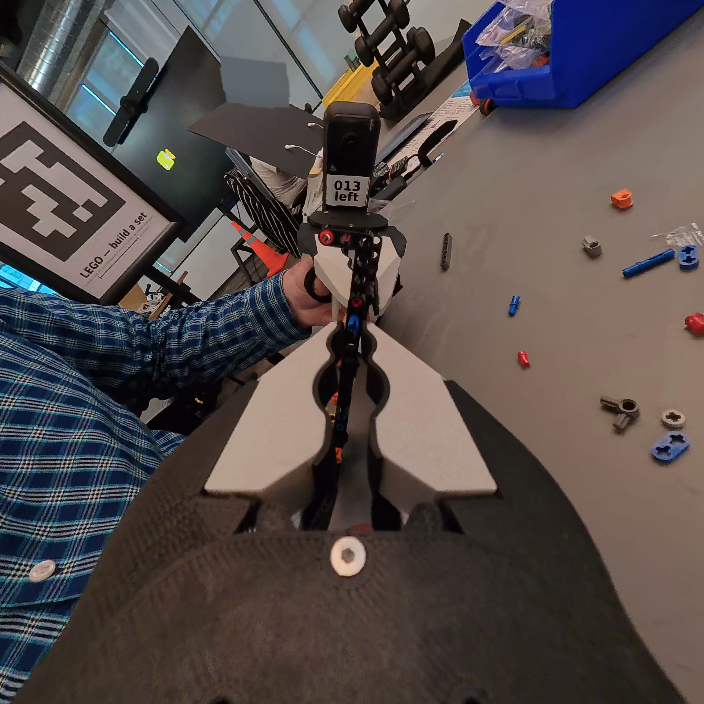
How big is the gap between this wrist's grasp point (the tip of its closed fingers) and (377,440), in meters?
0.086

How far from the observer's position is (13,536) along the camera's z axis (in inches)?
7.09

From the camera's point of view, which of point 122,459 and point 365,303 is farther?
point 122,459

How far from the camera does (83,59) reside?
10.793 ft

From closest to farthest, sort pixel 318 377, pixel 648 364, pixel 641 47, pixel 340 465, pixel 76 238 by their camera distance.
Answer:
pixel 318 377 → pixel 648 364 → pixel 340 465 → pixel 641 47 → pixel 76 238

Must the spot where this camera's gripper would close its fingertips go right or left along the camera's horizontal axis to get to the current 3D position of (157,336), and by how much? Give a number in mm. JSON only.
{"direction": "left", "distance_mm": 253}

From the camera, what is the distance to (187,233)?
11.529 feet

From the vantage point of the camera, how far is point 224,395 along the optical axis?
94.43 inches

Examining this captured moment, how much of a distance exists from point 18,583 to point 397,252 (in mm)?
317

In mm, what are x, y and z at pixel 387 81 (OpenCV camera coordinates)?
(102, -778, 849)

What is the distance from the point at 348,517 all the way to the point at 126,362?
32.8cm

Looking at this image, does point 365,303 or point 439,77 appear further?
point 439,77

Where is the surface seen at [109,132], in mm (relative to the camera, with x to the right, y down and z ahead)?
(-2377, -2151, 2895)

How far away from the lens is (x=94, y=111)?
3623mm

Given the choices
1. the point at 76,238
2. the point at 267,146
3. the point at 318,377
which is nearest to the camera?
the point at 318,377

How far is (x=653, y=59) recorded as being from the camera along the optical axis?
287mm

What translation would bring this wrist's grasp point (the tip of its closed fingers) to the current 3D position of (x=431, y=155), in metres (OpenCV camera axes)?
(0.153, -0.366, 0.421)

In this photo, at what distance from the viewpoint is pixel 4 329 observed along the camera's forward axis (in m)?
0.281

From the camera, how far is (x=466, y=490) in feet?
0.209

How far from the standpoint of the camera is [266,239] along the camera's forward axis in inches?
170.06

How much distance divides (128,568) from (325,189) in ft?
0.935

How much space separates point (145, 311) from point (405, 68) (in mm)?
2660

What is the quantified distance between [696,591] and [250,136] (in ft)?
3.270

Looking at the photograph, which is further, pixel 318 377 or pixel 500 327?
pixel 500 327

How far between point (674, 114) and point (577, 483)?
1.001ft

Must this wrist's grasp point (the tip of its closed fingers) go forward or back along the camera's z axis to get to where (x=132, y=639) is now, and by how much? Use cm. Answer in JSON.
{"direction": "back", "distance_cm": 11.2}

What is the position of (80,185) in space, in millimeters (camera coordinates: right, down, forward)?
(-465, -285, 505)
